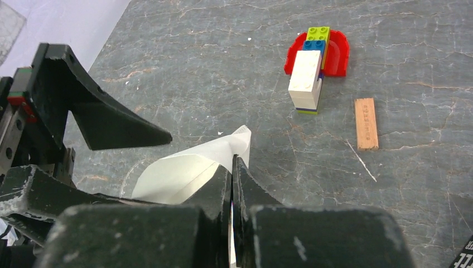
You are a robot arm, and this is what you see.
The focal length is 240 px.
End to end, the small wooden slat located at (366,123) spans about 0.074 m.
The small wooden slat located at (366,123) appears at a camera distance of 0.332 m.
